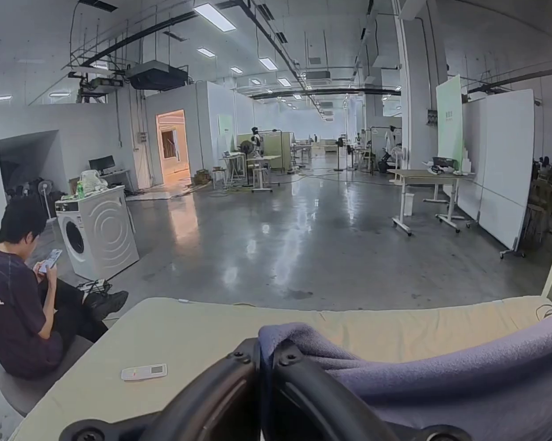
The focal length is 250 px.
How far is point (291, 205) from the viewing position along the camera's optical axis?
4351 mm

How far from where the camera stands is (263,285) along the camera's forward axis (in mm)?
2004

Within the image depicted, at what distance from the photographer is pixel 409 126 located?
16.415 feet

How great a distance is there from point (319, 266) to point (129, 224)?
6.481 ft

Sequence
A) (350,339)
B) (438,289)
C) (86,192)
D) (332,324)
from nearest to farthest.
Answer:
(350,339), (332,324), (438,289), (86,192)

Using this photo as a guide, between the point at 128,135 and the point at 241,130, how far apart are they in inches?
135.77

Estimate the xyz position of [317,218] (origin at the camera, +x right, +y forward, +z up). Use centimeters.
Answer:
(59.3, 359.1, 2.8)

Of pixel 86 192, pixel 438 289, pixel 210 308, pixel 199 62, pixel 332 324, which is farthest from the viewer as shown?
pixel 199 62

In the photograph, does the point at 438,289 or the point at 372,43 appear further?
the point at 372,43

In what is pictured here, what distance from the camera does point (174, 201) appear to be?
210.62 inches

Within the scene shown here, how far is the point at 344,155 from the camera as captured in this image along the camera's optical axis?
265.46 inches

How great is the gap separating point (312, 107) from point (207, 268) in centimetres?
603.4

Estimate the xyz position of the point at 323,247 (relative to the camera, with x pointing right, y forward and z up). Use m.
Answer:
(0.510, 2.637, -0.286)

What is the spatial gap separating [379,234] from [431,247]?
0.666 m

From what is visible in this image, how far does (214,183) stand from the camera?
21.313 ft

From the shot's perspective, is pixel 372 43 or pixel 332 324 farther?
pixel 372 43

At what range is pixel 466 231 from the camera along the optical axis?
273.7 cm

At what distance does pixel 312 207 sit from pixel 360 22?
214.41 inches

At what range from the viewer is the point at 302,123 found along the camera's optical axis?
691.9 cm

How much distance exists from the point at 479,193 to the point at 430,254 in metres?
1.612

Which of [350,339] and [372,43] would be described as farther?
[372,43]

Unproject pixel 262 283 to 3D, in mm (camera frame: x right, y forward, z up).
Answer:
(-113, 2021, -520)

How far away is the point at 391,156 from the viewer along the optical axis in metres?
6.491
